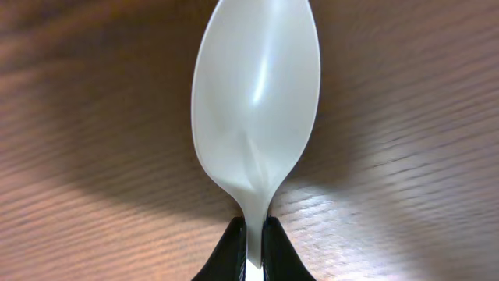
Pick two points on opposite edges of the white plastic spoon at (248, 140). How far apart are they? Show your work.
True span ≈ 3.8 cm
Edges: (193, 140), (308, 140)
Span in pixels = 308 - 193 = 115 px
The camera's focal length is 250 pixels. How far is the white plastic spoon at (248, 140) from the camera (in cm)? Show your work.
Distance from the camera = focal length · true span / span in pixels = 250 · 3.8 / 115 = 8.3 cm
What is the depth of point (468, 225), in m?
0.101
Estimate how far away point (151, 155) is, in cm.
9.3
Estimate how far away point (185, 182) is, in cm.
9.7
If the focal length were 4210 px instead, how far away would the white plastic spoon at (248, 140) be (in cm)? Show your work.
Distance from the camera = focal length · true span / span in pixels = 4210 · 3.8 / 115 = 139.1 cm
